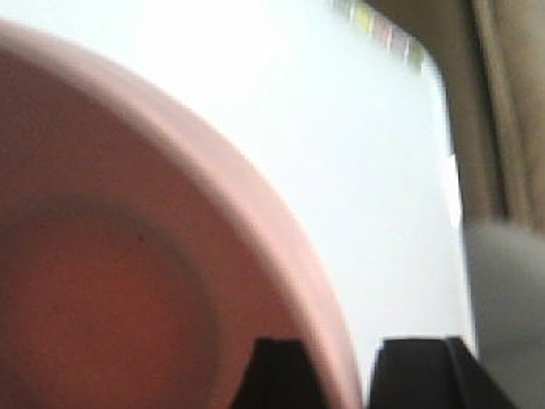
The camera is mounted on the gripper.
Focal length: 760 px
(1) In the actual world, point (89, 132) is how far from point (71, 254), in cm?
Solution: 3.5 cm
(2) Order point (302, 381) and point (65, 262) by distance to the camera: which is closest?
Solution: point (302, 381)
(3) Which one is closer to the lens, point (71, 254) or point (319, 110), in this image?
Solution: point (71, 254)
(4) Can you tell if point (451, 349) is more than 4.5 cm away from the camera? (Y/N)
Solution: Y
